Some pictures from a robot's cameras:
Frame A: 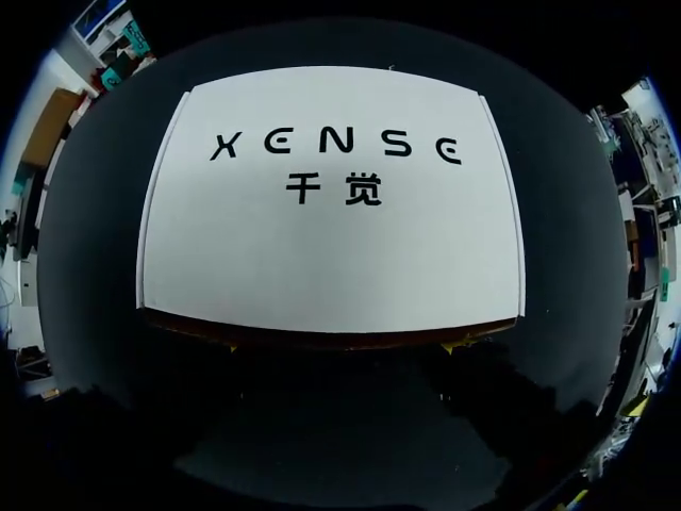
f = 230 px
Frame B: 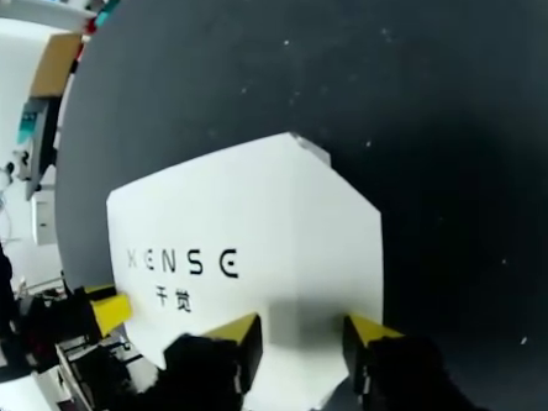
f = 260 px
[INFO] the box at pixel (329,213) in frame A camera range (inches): 3.2
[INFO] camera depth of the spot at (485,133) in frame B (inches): 3.9
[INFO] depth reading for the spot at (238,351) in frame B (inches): 2.8
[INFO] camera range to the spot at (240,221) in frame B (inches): 4.9
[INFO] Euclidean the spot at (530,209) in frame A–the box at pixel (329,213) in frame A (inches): 6.7
